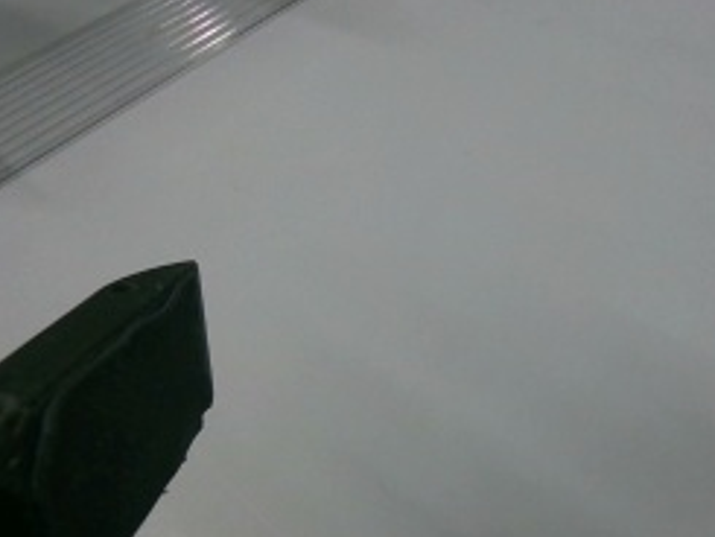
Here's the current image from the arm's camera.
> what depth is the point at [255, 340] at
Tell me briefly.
Measured from the camera, the point at [255, 340] is 20.7 cm away.
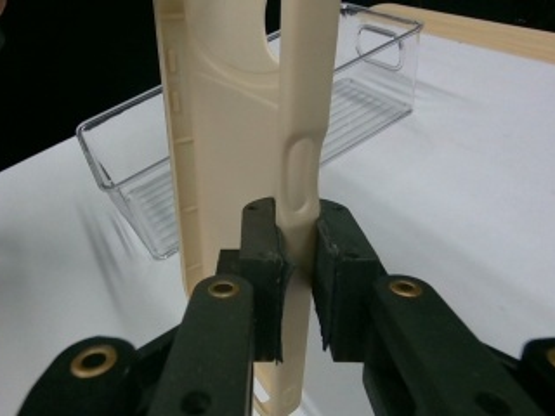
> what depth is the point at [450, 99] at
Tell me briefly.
Measured from the camera, the point at [450, 99] is 33.3 cm away.
